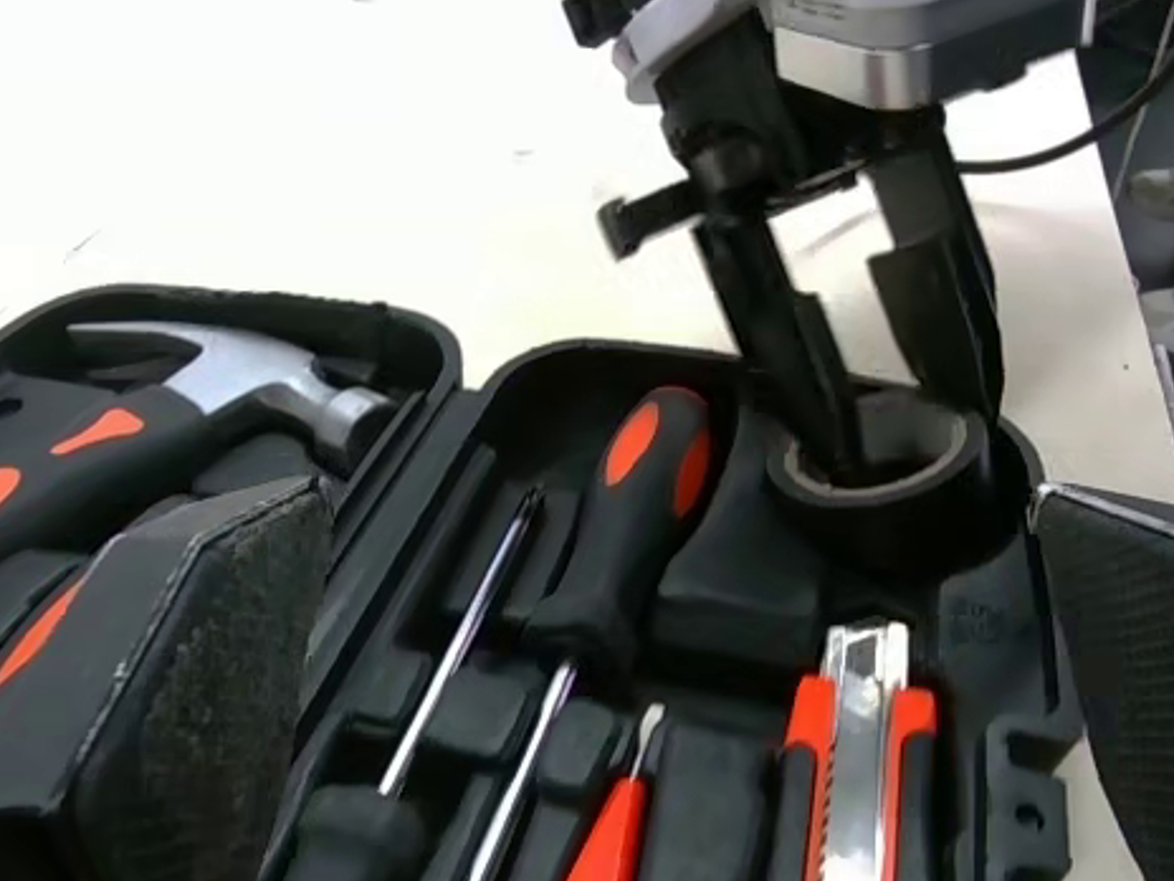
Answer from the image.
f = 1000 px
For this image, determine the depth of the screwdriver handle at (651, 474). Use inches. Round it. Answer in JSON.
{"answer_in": 9}
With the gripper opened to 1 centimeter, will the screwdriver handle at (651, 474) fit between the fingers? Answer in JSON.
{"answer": false}
